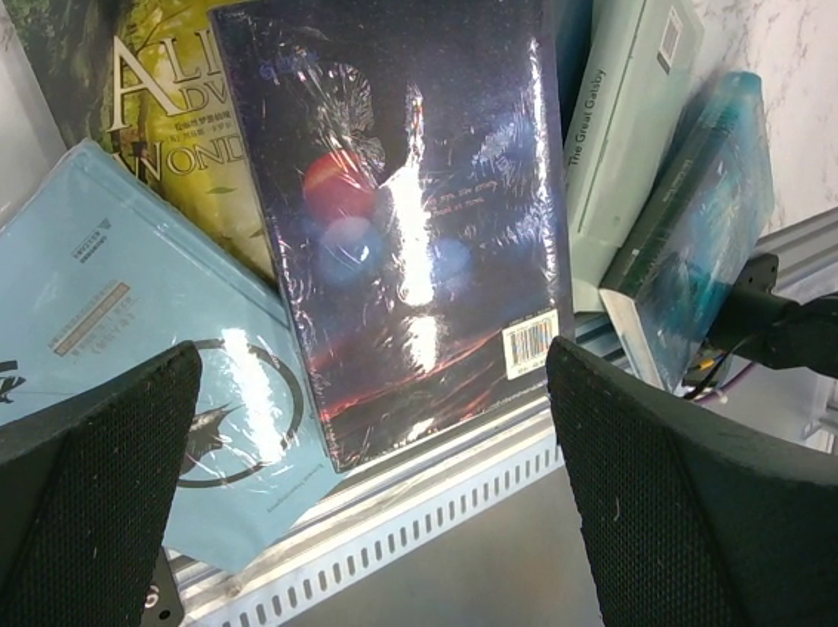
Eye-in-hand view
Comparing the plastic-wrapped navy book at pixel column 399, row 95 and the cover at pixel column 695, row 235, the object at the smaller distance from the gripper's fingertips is the plastic-wrapped navy book.
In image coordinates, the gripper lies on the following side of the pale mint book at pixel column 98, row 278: right.
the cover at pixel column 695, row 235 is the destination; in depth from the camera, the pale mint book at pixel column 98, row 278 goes farther
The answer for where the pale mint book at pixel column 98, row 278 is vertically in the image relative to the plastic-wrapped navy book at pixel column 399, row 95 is down.
